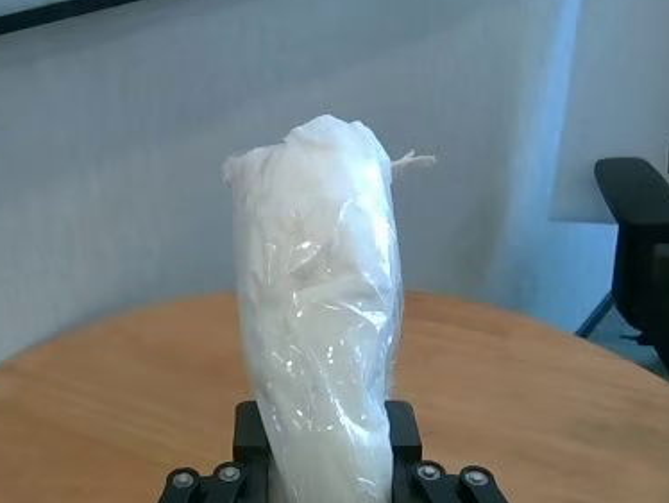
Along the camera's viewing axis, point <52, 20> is 45.1 centimetres out.
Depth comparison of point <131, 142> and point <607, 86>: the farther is point <607, 86>.
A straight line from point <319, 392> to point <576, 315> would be 163.7 centimetres long.
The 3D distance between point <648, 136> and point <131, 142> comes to 95.4 centimetres.
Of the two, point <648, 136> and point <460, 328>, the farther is point <648, 136>.
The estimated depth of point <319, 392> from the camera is 14.8 centimetres.
